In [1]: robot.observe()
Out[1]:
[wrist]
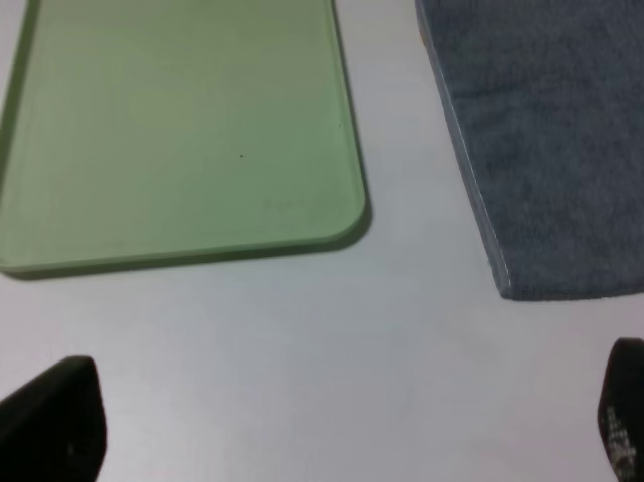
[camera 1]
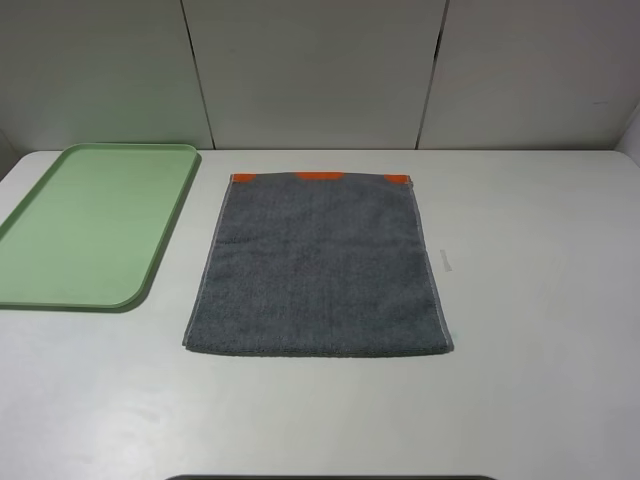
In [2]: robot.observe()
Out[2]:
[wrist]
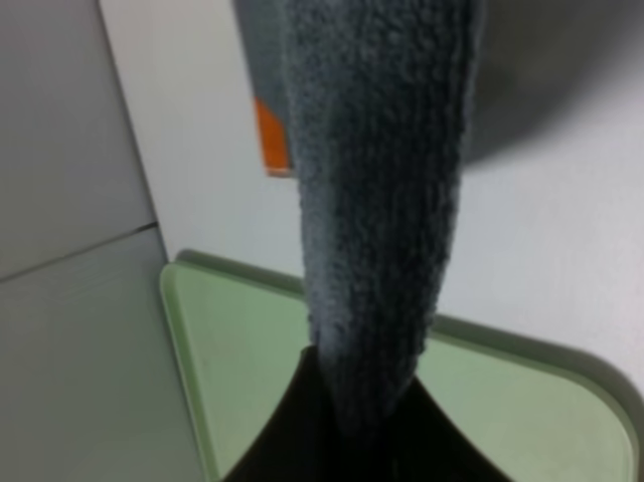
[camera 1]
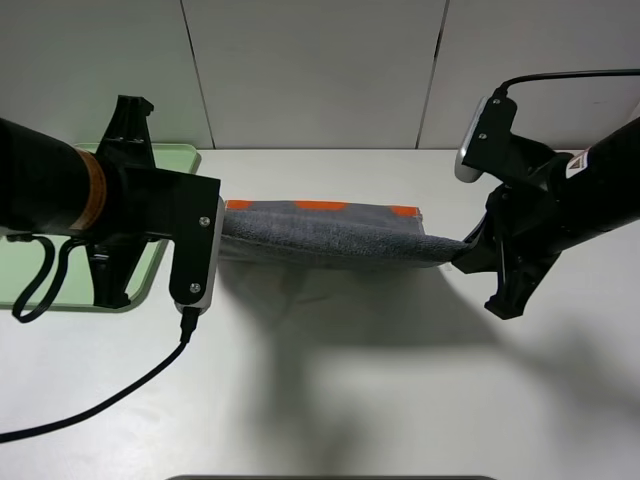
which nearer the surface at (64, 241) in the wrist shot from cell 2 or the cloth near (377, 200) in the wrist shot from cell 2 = The cloth near (377, 200) in the wrist shot from cell 2.
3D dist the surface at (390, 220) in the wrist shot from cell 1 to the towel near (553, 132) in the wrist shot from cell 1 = 14 cm.
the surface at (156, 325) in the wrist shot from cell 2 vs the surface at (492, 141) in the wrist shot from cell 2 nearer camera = The surface at (492, 141) in the wrist shot from cell 2.
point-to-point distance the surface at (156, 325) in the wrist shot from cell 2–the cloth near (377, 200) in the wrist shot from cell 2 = 48 cm.
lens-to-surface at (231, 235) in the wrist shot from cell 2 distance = 44 cm.
